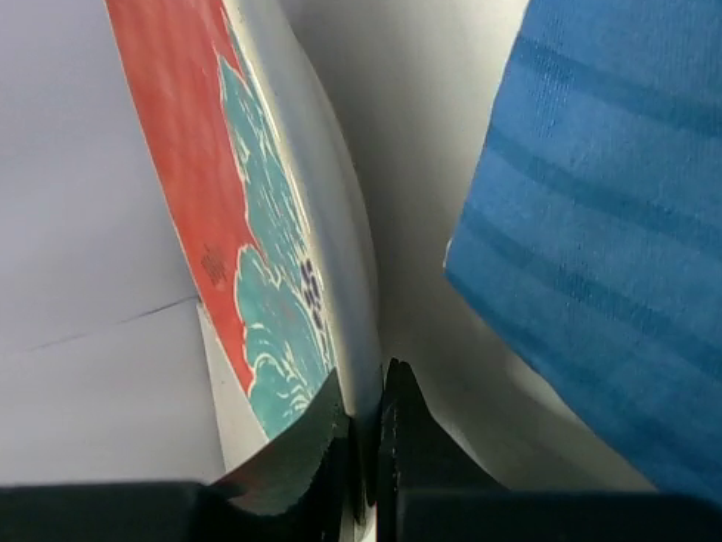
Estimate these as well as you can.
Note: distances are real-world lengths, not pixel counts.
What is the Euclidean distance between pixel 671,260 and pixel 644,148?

Around 1.2cm, point to point.

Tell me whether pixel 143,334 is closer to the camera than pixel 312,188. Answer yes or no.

no

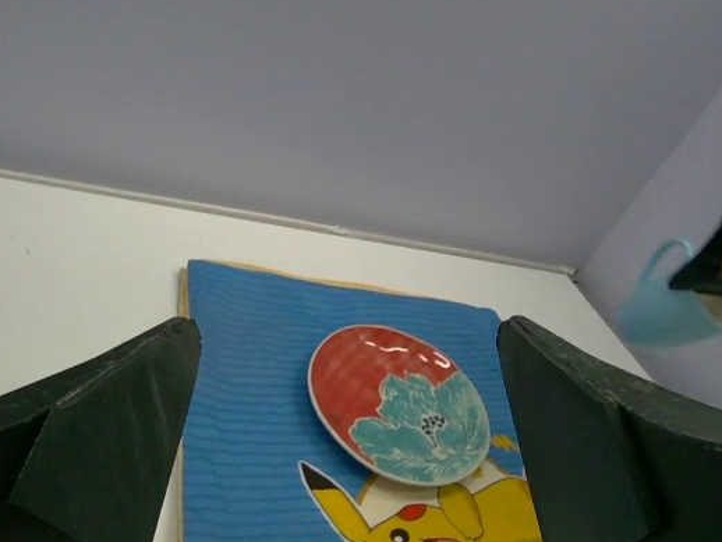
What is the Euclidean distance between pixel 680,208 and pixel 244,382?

Around 82.0cm, point to point.

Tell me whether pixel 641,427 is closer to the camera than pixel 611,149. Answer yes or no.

yes

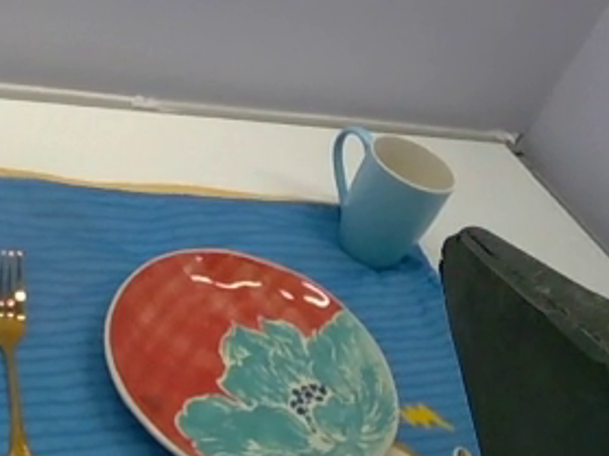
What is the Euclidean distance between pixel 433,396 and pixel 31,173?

Around 36.1cm, point to point.

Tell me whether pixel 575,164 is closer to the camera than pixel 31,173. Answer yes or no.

no

